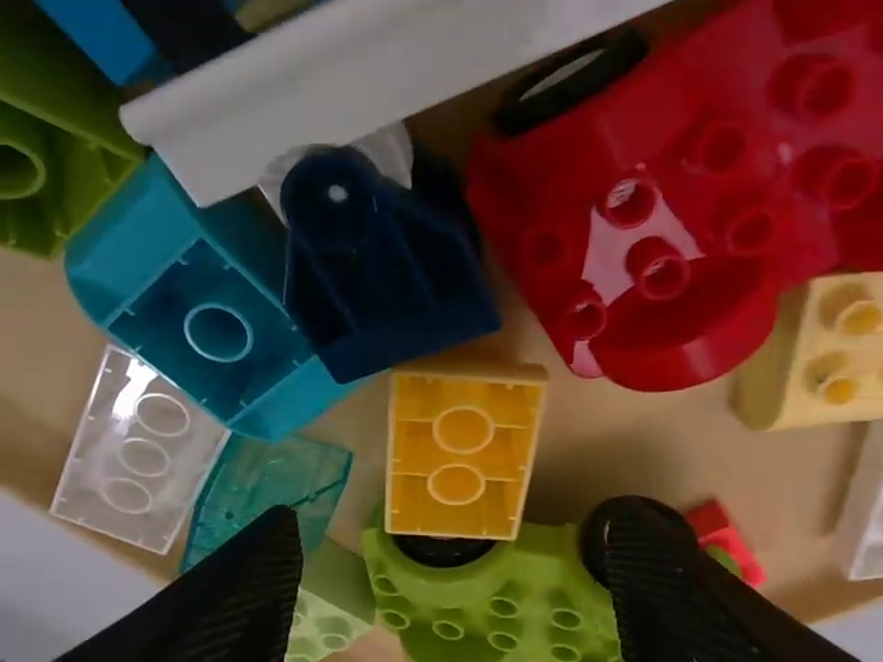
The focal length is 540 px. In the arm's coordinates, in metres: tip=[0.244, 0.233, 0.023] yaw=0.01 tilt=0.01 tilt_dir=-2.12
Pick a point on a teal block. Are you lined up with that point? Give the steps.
Teal block: at (209, 324)
Spot straight below the gripper: (456, 437)
Gap right in the picture ≈ -0.047 m
Gap up in the picture ≈ 0.029 m
Picture right, in the arm's axes = (cos(yaw), sin(yaw)) = (cos(0.01), sin(0.01)) = (1.000, 0.010)
Picture up, in the arm's axes = (-sin(yaw), cos(yaw)) = (-0.010, 1.000)
Move = gap right · picture right + gap up · picture up = -0.047 · (1.000, 0.010) + 0.029 · (-0.010, 1.000) = (-0.047, 0.029) m
New position = tip + move = (0.244, 0.233) + (-0.047, 0.029) = (0.197, 0.262) m
Distance to move = √((-0.047)² + 0.029²) = 0.055 m
Lined up (within 0.02 m)? 0.055 ≥ 0.02, so no
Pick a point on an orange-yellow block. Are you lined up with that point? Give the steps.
Orange-yellow block: at (462, 453)
Spot straight below the gripper: (456, 437)
Gap right in the picture ≈ 0.002 m
Gap up in the picture ≈ -0.004 m
Picture right, in the arm's axes = (cos(yaw), sin(yaw)) = (cos(0.01), sin(0.01)) = (1.000, 0.010)
Picture up, in the arm's axes = (-sin(yaw), cos(yaw)) = (-0.010, 1.000)
Move = gap right · picture right + gap up · picture up = 0.002 · (1.000, 0.010) + (-0.004) · (-0.010, 1.000) = (0.002, -0.004) m
New position = tip + move = (0.244, 0.233) + (0.002, -0.004) = (0.246, 0.229) m
Distance to move = √(0.002² + (-0.004)²) = 0.004 m
Lined up (within 0.02 m)? 0.004 < 0.02, so yes
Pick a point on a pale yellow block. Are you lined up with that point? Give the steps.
Pale yellow block: at (828, 352)
Spot straight below the gripper: (456, 437)
Gap right in the picture ≈ 0.077 m
Gap up in the picture ≈ 0.021 m
Picture right, in the arm's axes = (cos(yaw), sin(yaw)) = (cos(0.01), sin(0.01)) = (1.000, 0.010)
Picture up, in the arm's axes = (-sin(yaw), cos(yaw)) = (-0.010, 1.000)
Move = gap right · picture right + gap up · picture up = 0.077 · (1.000, 0.010) + 0.021 · (-0.010, 1.000) = (0.077, 0.022) m
New position = tip + move = (0.244, 0.233) + (0.077, 0.022) = (0.321, 0.255) m
Distance to move = √(0.077² + 0.022²) = 0.080 m
Lined up (within 0.02 m)? 0.080 ≥ 0.02, so no
